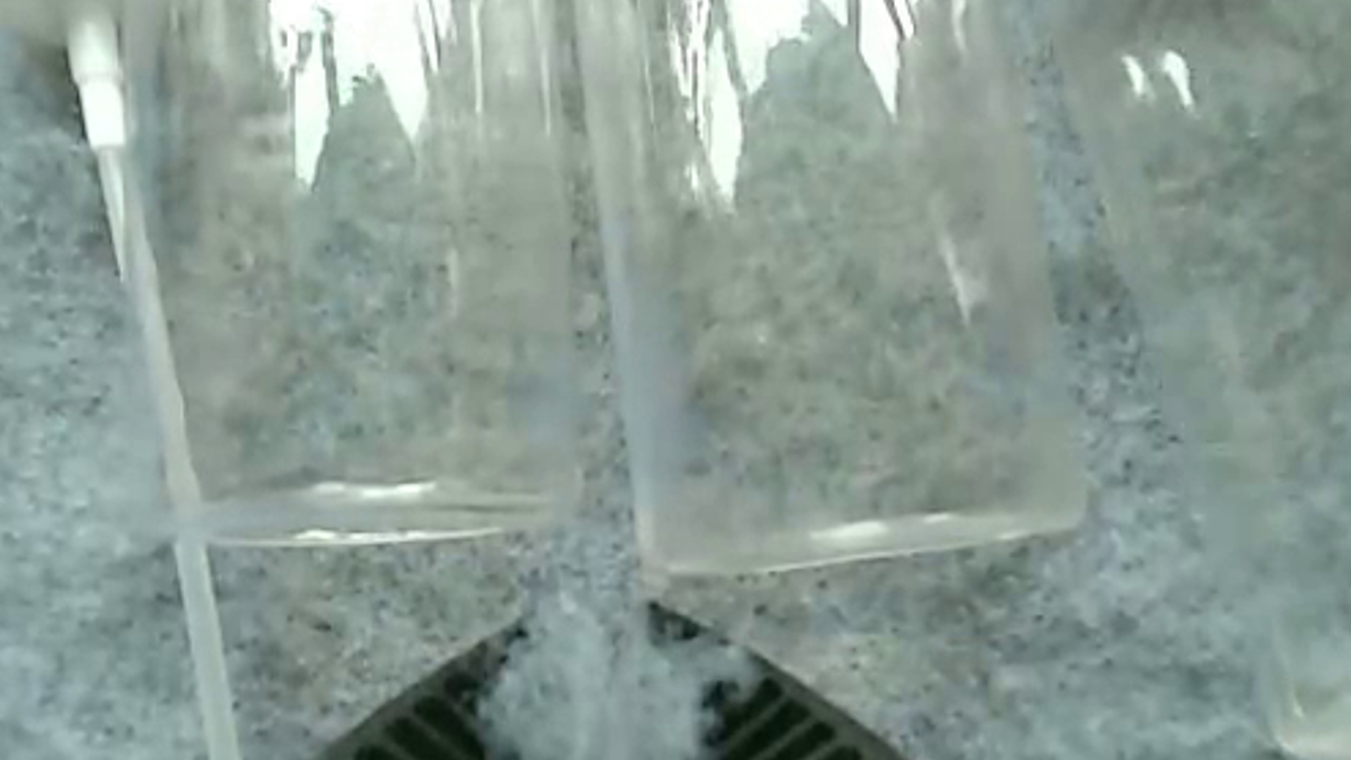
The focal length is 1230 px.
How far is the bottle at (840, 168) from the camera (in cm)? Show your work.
Actual span ≈ 4.9 cm
Edges: (601, 198), (1024, 146)
Span in pixels = √((1024 − 601)² + (198 − 146)²) = 426 px
Depth = focal length × actual span / span in pixels = 1230 × 4.9 / 426 = 14.1 cm
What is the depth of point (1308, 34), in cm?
14.2
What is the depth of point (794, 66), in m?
0.14
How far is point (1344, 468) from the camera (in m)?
0.14
